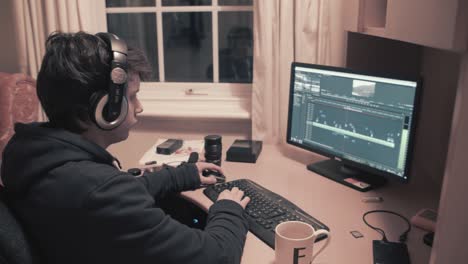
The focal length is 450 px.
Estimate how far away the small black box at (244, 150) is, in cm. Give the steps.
Opposite edges: (227, 150), (260, 152)
Physical size ≈ 13.7 cm
Size in the image = √((260 - 227)² + (152 - 150)²) = 33 px
Distance from the camera = focal length × physical size / size in the image = 450 × 13.7 / 33 = 186.8 cm
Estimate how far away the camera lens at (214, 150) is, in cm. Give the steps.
Opposite edges: (215, 134), (215, 164)
Physical size ≈ 12.0 cm
Size in the image = 164 - 134 = 30 px
Distance from the camera = focal length × physical size / size in the image = 450 × 12.0 / 30 = 180.0 cm
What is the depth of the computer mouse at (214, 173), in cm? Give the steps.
Opposite edges: (203, 170), (225, 180)
Physical size ≈ 8.8 cm
Size in the image = √((225 - 203)² + (180 - 170)²) = 24 px
Distance from the camera = focal length × physical size / size in the image = 450 × 8.8 / 24 = 165.0 cm
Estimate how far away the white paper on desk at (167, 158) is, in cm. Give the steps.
Opposite edges: (143, 154), (203, 155)
Physical size ≈ 25.3 cm
Size in the image = √((203 - 143)² + (155 - 154)²) = 60 px
Distance from the camera = focal length × physical size / size in the image = 450 × 25.3 / 60 = 189.8 cm
